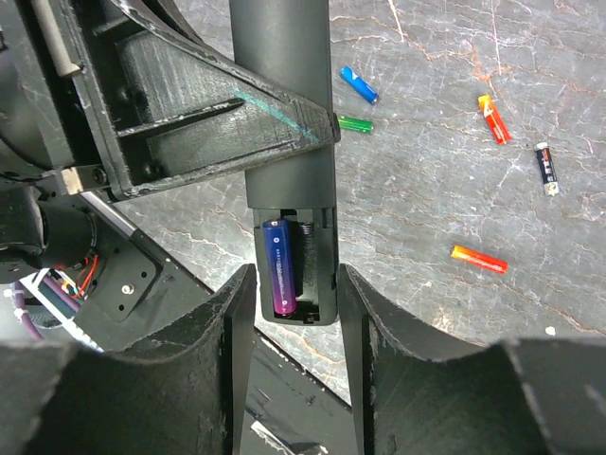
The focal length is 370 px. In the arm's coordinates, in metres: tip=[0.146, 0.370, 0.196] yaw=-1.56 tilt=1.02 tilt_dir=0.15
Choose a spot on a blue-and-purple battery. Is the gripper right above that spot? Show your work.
Blue-and-purple battery: pixel (276, 227)
Going straight down, the gripper lands at: (303, 273)
Gap right in the image ≈ -0.009 m
Gap up in the image ≈ 0.019 m
Image right, in the arm's axes = (cos(yaw), sin(yaw)) = (cos(-1.56), sin(-1.56)) = (0.011, -1.000)
Image up, in the arm's axes = (-sin(yaw), cos(yaw)) = (1.000, 0.011)
Move = gap right × image right + gap up × image up = -0.009 × (0.011, -1.000) + 0.019 × (1.000, 0.011) = (0.019, 0.009) m
New position = tip + move = (0.146, 0.370) + (0.019, 0.009) = (0.165, 0.379) m
Distance to move = √(0.019² + 0.009²) = 0.021 m
Lined up (within 0.02 m)? 0.021 ≥ 0.02, so no
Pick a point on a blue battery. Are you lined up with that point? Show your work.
Blue battery: pixel (347, 73)
Going straight down, the gripper lands at: (303, 273)
Gap right in the image ≈ 0.009 m
Gap up in the image ≈ 0.178 m
Image right, in the arm's axes = (cos(yaw), sin(yaw)) = (cos(-1.56), sin(-1.56)) = (0.011, -1.000)
Image up, in the arm's axes = (-sin(yaw), cos(yaw)) = (1.000, 0.011)
Move = gap right × image right + gap up × image up = 0.009 × (0.011, -1.000) + 0.178 × (1.000, 0.011) = (0.178, -0.007) m
New position = tip + move = (0.146, 0.370) + (0.178, -0.007) = (0.324, 0.363) m
Distance to move = √(0.178² + (-0.007)²) = 0.178 m
Lined up (within 0.02 m)? 0.178 ≥ 0.02, so no
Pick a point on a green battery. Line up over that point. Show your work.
Green battery: pixel (347, 120)
Going straight down, the gripper lands at: (303, 273)
Gap right in the image ≈ 0.007 m
Gap up in the image ≈ 0.134 m
Image right, in the arm's axes = (cos(yaw), sin(yaw)) = (cos(-1.56), sin(-1.56)) = (0.011, -1.000)
Image up, in the arm's axes = (-sin(yaw), cos(yaw)) = (1.000, 0.011)
Move = gap right × image right + gap up × image up = 0.007 × (0.011, -1.000) + 0.134 × (1.000, 0.011) = (0.134, -0.006) m
New position = tip + move = (0.146, 0.370) + (0.134, -0.006) = (0.280, 0.364) m
Distance to move = √(0.134² + (-0.006)²) = 0.134 m
Lined up before moving (within 0.02 m)? 0.134 ≥ 0.02, so no
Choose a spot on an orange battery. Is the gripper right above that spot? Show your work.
Orange battery: pixel (487, 106)
Going straight down, the gripper lands at: (303, 273)
Gap right in the image ≈ 0.122 m
Gap up in the image ≈ 0.136 m
Image right, in the arm's axes = (cos(yaw), sin(yaw)) = (cos(-1.56), sin(-1.56)) = (0.011, -1.000)
Image up, in the arm's axes = (-sin(yaw), cos(yaw)) = (1.000, 0.011)
Move = gap right × image right + gap up × image up = 0.122 × (0.011, -1.000) + 0.136 × (1.000, 0.011) = (0.137, -0.121) m
New position = tip + move = (0.146, 0.370) + (0.137, -0.121) = (0.283, 0.249) m
Distance to move = √(0.137² + (-0.121)²) = 0.183 m
Lined up (within 0.02 m)? 0.183 ≥ 0.02, so no
